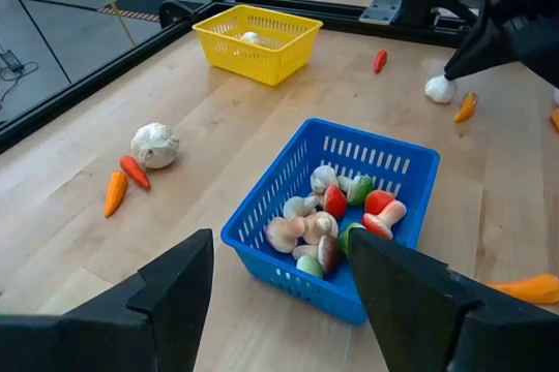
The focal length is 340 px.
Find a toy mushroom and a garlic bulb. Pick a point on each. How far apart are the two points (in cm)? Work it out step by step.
Toy mushroom: pixel (322, 223), depth: about 25.6 cm
Garlic bulb: pixel (154, 143), depth: about 32.9 cm
Gap in the image plane: about 16.5 cm
Depth gap = 32.9 - 25.6 = 7.3 cm
Total distance = sqrt(gap in the image plane^2 + depth gap^2) = sqrt(16.5^2 + 7.3^2) = 18.0 cm
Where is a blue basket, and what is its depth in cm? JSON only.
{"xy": [356, 151], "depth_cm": 29.5}
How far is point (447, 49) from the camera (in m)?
0.508
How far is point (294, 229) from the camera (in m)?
0.259
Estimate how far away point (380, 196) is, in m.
0.273
